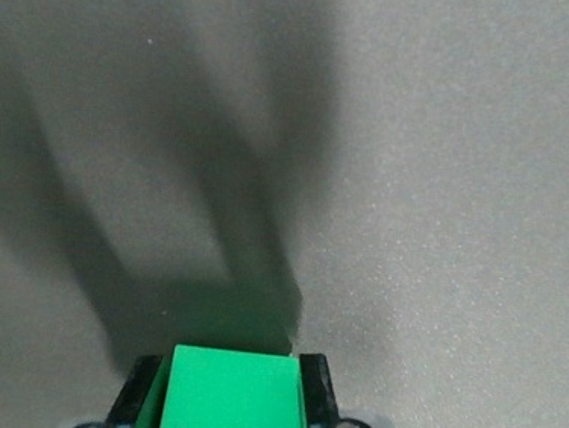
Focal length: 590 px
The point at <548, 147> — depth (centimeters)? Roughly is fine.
15 centimeters
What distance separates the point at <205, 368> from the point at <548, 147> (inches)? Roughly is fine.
4 inches
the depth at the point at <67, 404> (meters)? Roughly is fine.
0.17 meters
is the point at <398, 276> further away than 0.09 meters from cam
Yes
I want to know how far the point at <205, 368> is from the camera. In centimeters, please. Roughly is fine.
15 centimeters
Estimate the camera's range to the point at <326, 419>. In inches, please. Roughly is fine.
5 inches
